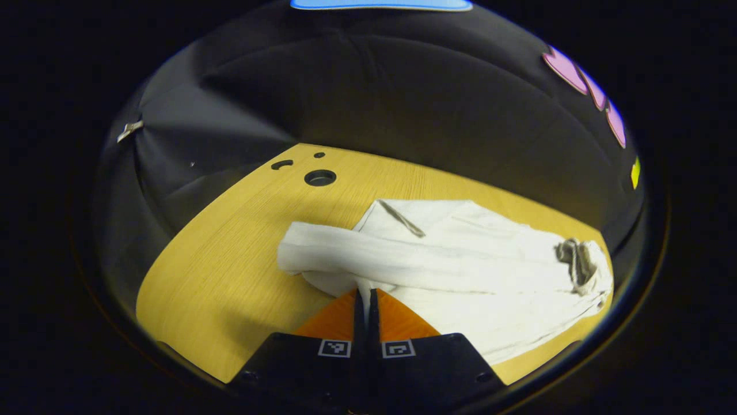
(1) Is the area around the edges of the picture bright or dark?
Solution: Very dark, nearly black
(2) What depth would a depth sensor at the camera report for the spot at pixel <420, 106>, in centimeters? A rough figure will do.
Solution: 21
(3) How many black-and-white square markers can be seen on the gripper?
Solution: There are two square markers on the gripper.
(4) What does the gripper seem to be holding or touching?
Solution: A piece of white fabric
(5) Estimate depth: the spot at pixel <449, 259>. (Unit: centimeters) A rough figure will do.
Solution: 16
